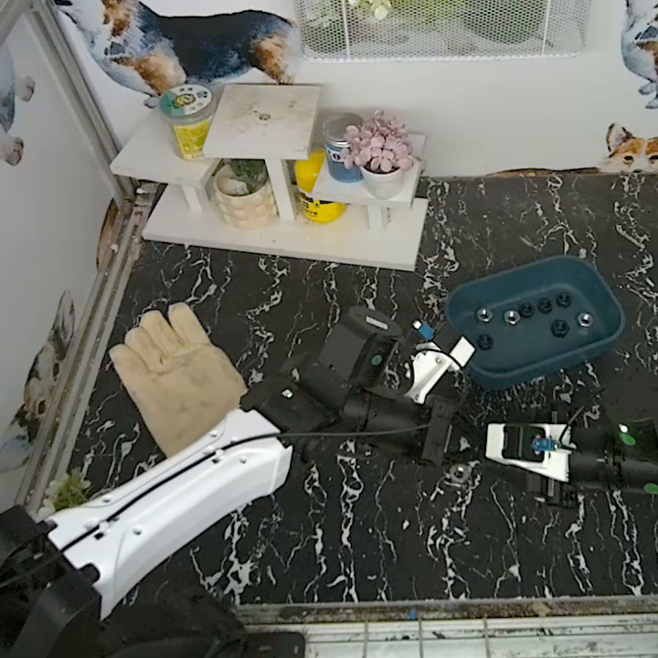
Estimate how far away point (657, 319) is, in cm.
104.9
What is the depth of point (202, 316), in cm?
106.2
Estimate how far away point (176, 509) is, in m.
0.485
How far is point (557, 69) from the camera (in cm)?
111.1
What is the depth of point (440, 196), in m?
1.224
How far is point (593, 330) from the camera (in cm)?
103.0
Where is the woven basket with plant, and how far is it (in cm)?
(246, 198), 110.6 cm
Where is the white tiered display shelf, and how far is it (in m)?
(263, 186), 1.108 m
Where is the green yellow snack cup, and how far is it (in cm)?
(189, 108), 99.5 cm
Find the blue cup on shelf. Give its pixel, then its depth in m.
(334, 125), 0.985 m
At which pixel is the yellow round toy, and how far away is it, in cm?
(308, 170), 106.5 cm
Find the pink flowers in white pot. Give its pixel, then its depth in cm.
(380, 147), 91.5 cm
